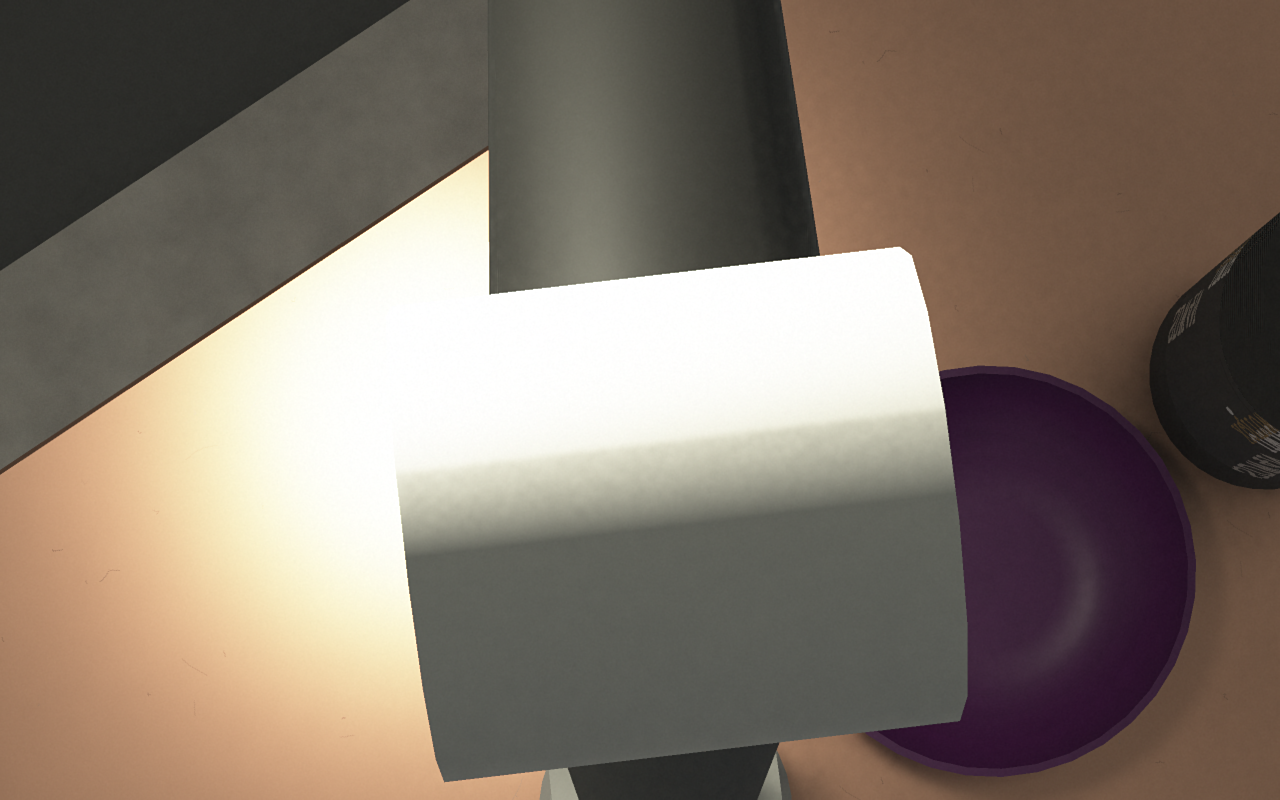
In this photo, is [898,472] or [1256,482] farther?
[1256,482]

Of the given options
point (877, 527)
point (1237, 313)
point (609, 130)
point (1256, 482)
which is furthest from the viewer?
point (1256, 482)

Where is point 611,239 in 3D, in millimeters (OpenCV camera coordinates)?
(-4, -25, 517)

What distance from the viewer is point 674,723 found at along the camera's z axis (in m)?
0.484

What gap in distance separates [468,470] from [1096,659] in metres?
0.829

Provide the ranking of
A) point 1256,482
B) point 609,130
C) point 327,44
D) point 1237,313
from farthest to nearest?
1. point 327,44
2. point 1256,482
3. point 1237,313
4. point 609,130

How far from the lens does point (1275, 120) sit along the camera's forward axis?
1.303 m

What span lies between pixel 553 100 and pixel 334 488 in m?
0.738

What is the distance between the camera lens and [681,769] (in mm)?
637

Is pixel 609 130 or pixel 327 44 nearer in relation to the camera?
pixel 609 130

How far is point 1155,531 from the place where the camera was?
4.146ft

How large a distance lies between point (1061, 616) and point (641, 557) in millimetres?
828

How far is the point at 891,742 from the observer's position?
1238 millimetres

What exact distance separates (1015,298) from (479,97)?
2.634 feet

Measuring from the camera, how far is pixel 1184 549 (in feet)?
4.094

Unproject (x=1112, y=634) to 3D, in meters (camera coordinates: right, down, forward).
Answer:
(0.179, 0.089, 1.270)

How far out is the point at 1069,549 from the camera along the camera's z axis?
128.1 centimetres

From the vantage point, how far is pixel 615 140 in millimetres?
541

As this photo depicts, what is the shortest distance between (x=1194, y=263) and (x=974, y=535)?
0.137 metres

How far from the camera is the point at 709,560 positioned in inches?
18.44

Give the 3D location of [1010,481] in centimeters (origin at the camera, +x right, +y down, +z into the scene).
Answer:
(14.2, 3.1, 128.4)

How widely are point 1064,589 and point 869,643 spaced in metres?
0.816
